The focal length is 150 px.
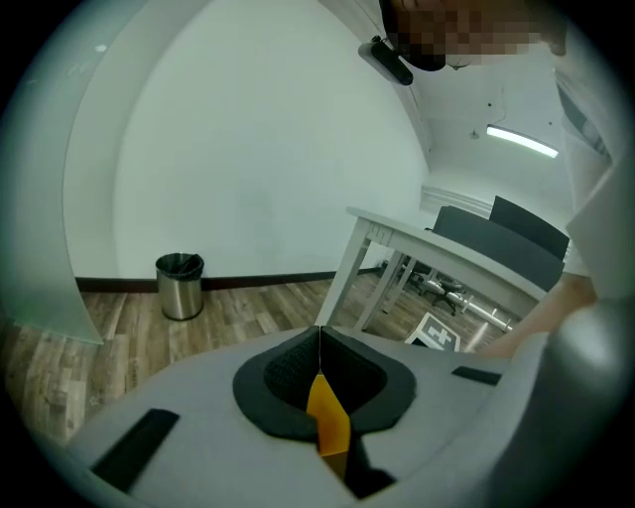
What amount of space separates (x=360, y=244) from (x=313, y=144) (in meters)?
0.948

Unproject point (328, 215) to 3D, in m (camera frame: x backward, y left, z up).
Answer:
(-1.365, -0.094, 0.344)

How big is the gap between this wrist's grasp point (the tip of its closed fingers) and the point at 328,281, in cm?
166.5

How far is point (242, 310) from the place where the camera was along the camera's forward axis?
34.13 inches

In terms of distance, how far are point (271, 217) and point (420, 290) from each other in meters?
2.928

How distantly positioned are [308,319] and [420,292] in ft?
8.199

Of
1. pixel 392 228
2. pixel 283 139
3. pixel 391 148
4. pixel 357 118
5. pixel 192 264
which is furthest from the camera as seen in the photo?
pixel 391 148

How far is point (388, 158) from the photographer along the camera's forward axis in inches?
63.12

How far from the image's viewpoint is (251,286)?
1.121 meters

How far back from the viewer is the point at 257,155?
0.782m

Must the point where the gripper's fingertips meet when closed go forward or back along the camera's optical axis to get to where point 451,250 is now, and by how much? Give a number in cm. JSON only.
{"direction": "forward", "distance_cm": 15.4}

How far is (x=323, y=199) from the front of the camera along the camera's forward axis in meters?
1.253

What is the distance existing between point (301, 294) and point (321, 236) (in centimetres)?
56.8

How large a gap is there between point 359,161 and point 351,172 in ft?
0.525

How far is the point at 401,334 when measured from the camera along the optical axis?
1157 mm

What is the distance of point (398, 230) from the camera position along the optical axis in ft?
1.227

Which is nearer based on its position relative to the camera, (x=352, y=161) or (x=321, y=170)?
(x=321, y=170)

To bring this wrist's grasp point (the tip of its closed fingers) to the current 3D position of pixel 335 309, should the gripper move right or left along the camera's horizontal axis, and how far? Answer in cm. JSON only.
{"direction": "right", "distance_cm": 5.5}

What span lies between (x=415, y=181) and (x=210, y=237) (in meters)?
3.249

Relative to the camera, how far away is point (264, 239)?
1053 millimetres

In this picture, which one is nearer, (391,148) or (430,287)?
(391,148)

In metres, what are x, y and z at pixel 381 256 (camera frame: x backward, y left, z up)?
(-2.572, -1.127, -0.068)

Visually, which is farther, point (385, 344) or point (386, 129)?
point (386, 129)

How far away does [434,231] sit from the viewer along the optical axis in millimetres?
734

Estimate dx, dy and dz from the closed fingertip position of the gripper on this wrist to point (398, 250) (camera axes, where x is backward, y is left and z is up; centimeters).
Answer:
(-26.5, -20.6, 5.9)

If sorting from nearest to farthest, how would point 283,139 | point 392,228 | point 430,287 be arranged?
point 392,228
point 283,139
point 430,287

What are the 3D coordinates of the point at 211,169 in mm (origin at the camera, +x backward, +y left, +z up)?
(-657, 589, 461)
